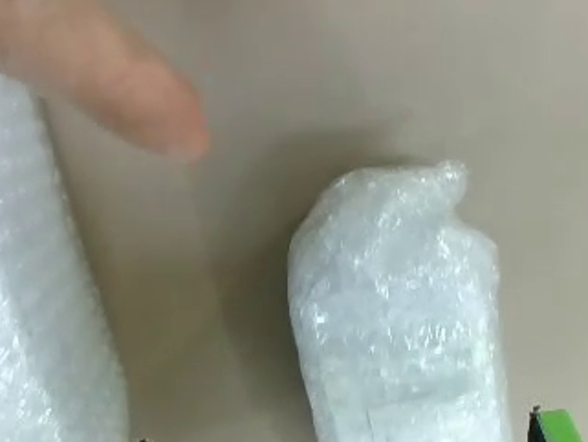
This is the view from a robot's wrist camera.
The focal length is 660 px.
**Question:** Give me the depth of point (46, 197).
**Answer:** approximately 21.0 cm

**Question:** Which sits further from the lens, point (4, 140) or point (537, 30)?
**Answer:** point (537, 30)

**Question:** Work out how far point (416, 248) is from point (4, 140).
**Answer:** approximately 12.3 cm

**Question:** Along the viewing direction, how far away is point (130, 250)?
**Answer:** approximately 24.0 cm

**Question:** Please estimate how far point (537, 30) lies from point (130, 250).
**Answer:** approximately 17.3 cm

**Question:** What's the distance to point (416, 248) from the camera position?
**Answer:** approximately 16.2 cm

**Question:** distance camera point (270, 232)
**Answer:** approximately 24.1 cm

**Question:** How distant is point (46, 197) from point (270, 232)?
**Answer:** approximately 8.1 cm

